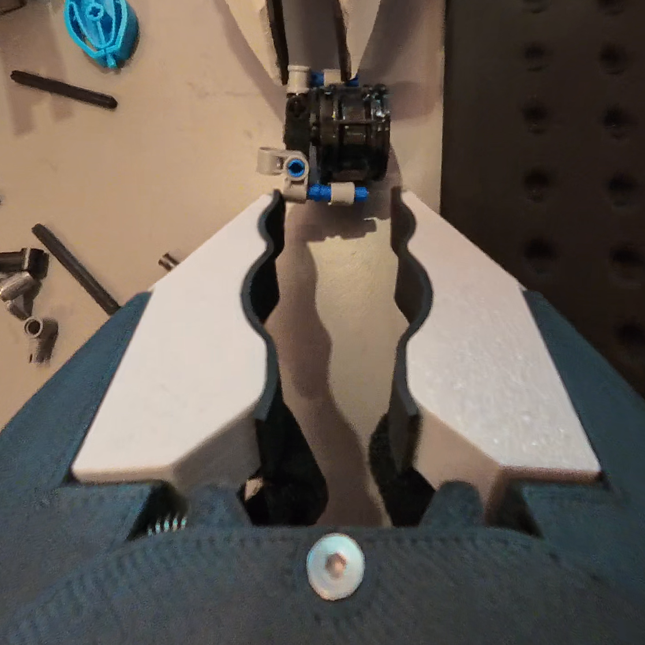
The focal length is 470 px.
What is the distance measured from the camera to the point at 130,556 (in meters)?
0.06

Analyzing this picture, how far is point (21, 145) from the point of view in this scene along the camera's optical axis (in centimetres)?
17.9

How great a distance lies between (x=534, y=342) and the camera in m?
0.08

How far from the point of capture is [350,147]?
131 mm

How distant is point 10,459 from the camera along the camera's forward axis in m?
0.07

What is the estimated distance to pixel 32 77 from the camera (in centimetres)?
17.6

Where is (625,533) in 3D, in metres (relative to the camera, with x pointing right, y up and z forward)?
(0.036, -0.024, 0.059)

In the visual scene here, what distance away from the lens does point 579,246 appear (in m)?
0.13

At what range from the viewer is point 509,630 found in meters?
0.05

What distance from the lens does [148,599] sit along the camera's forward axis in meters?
0.05
